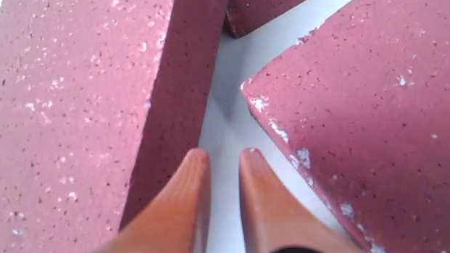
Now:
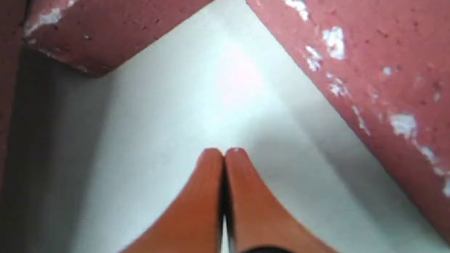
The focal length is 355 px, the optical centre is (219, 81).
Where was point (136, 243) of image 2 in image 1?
on the gripper
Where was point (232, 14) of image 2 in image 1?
[326, 4]
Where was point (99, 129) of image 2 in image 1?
[237, 69]
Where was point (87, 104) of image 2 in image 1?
[229, 54]
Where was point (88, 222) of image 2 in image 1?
[231, 123]
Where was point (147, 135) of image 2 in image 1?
hidden
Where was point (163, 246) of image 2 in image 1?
on the gripper
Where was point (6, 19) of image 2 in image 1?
out of view
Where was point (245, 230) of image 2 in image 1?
on the gripper
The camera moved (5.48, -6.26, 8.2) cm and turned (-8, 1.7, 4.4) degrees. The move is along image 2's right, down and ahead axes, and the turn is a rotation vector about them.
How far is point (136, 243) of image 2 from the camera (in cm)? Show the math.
Same point in image 1: it moves with the camera, so can't triangulate
Depth ~ 6.7 cm
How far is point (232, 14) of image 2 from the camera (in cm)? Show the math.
Same point in image 1: (326, 4)
Lens distortion: small
Without the rotation = (326, 4) rotated by (8, -1.7, -4.4) degrees = (311, -57)
Disparity in x = 311 - 232 = 79 px
Pixels from centre = 311 - 219 = 92 px
Depth = (focal length * move right - pixels from centre * move ahead) / disparity = (355 * 5.48 - 92 * 8.2) / 79 = (1945.4 - 754.4) / 79 = 1191 / 79 = 15.1 cm
